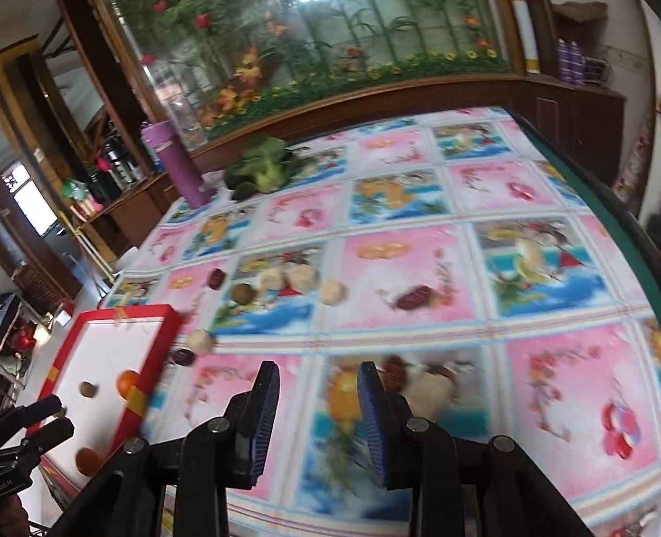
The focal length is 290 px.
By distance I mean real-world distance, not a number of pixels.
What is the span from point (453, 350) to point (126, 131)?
1805 mm

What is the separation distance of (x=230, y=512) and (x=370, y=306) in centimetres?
20.6

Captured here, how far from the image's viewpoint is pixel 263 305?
29.7cm

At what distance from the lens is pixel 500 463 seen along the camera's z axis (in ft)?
0.17

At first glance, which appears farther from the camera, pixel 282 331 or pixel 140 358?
pixel 140 358

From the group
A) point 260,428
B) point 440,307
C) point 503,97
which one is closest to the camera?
point 260,428

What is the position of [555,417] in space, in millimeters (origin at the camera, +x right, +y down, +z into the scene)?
(151, 93, 132)

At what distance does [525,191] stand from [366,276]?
9.50 inches

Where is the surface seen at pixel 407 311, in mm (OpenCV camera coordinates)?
(65, 35, 237)

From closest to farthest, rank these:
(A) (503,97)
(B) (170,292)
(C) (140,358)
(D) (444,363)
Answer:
(D) (444,363) → (C) (140,358) → (B) (170,292) → (A) (503,97)

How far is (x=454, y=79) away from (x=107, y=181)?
195.0 centimetres

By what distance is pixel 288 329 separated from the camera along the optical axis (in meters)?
0.26

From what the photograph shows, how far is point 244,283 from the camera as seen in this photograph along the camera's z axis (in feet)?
0.99

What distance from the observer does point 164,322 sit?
0.956ft

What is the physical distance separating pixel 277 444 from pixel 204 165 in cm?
150.8

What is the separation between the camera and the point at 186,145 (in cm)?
136.9

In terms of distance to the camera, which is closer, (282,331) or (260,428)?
(260,428)

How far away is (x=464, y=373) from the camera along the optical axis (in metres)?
0.18

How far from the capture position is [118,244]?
1.83 meters

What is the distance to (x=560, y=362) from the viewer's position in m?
0.16

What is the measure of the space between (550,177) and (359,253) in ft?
0.98

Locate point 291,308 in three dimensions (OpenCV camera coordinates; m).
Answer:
(-0.038, 0.039, 0.283)
